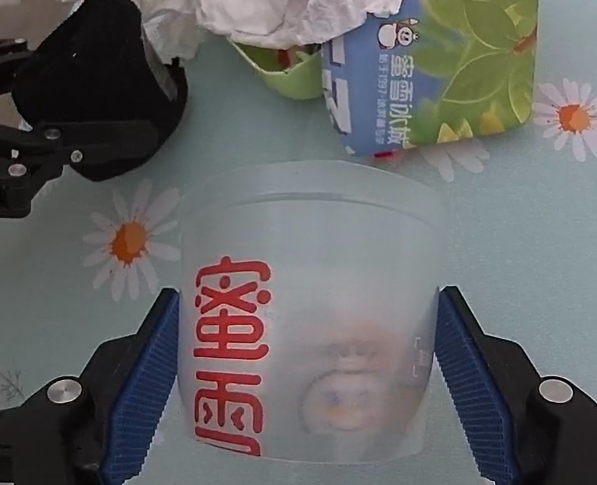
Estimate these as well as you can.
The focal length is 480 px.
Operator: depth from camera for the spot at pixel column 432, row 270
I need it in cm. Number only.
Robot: 10.8
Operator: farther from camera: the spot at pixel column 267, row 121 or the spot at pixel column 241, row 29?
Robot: spot at pixel column 267, row 121
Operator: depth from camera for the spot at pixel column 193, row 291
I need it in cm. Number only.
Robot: 10.6
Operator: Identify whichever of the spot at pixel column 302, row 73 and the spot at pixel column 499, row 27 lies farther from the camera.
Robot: spot at pixel column 302, row 73
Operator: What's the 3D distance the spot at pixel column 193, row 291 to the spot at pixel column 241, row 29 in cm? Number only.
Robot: 12.2
